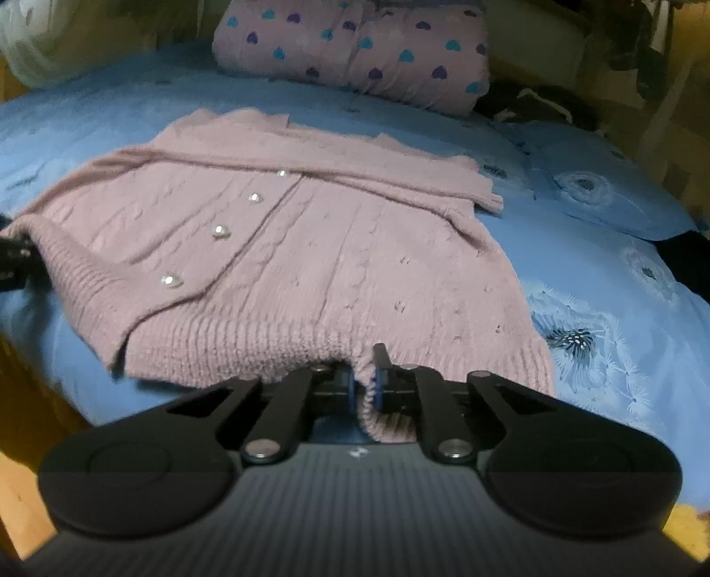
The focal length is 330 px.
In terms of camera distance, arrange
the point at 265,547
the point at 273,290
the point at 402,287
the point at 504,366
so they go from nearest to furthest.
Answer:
the point at 265,547
the point at 504,366
the point at 273,290
the point at 402,287

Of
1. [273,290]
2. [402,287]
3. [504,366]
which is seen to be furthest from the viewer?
[402,287]

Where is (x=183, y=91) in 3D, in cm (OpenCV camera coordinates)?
(-43.9, -45.6, 63.6)

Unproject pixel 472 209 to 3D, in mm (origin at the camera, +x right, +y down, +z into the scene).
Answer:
(117, -70, 328)

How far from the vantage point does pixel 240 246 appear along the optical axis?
0.21 metres

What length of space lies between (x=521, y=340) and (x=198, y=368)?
0.539 ft

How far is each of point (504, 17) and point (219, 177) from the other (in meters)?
1.45

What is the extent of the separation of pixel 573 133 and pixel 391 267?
0.84 m

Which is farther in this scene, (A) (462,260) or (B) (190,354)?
(A) (462,260)

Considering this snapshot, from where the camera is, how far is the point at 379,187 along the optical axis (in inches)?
12.91

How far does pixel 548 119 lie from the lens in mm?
949

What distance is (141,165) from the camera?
0.30 m

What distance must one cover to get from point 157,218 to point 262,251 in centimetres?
9.8

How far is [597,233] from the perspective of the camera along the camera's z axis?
40.1cm

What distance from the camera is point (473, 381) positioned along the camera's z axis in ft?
0.28

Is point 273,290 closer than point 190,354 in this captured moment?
No

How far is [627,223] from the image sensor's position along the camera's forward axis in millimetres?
428

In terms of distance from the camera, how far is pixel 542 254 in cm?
31.3

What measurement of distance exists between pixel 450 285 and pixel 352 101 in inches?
28.93

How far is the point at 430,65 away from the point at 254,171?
69.2cm

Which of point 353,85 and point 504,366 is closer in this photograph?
point 504,366

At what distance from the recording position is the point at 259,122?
387mm

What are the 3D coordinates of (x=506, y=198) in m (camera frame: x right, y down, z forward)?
(0.201, -0.107, 0.415)
